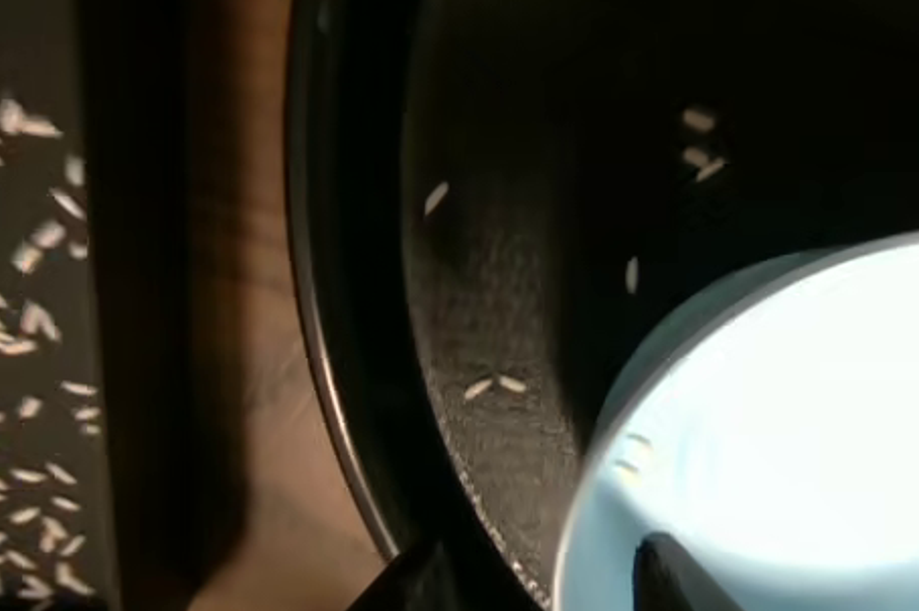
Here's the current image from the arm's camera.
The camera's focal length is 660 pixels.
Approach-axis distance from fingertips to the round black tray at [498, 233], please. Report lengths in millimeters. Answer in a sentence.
Measured along the approach axis, the fingertips are short of the round black tray at [498, 233] by 60 mm.
